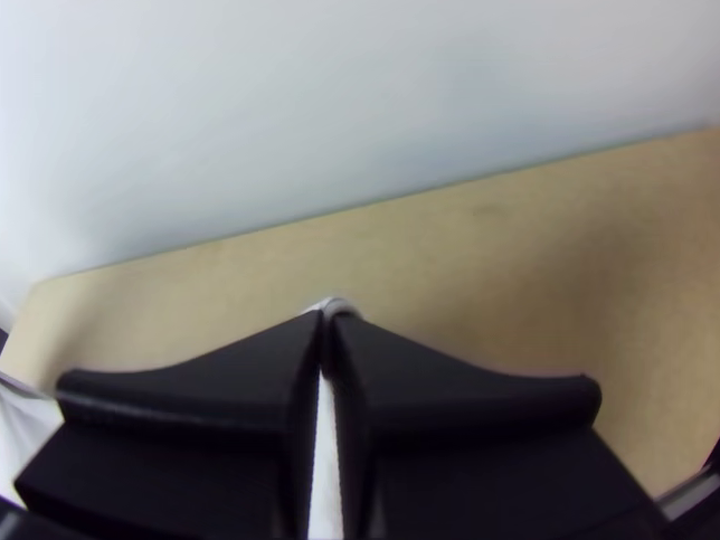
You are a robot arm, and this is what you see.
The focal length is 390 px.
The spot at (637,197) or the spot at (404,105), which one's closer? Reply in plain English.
The nearer one is the spot at (637,197).

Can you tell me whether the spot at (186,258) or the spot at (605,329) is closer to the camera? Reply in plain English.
The spot at (605,329) is nearer the lens.

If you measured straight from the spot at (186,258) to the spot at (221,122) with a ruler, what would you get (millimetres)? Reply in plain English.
Looks like 186mm.

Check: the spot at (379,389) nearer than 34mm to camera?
Nope.

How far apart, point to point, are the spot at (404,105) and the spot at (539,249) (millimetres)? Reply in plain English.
About 169mm apart.

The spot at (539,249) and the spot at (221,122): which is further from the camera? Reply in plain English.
The spot at (221,122).

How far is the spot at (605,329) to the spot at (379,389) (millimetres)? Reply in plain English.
Close to 227mm.

